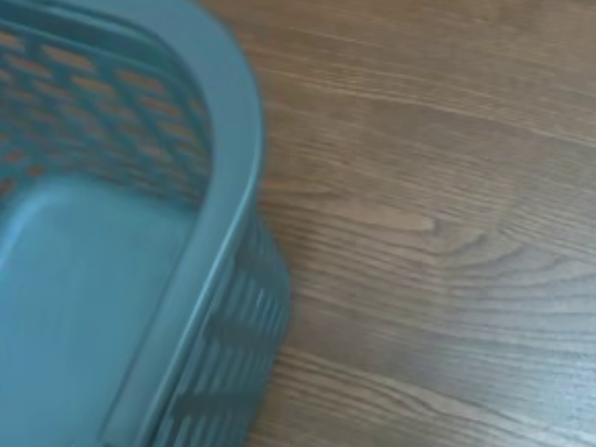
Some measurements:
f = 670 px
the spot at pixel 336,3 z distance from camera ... 57.6 cm
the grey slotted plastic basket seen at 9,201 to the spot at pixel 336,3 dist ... 29.6 cm
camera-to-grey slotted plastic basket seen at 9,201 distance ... 53.7 cm
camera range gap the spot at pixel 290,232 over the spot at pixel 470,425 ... 7.1 cm
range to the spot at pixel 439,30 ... 54.8 cm
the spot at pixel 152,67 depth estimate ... 28.8 cm
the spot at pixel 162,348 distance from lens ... 22.5 cm
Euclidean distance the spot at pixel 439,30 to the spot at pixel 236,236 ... 37.9 cm
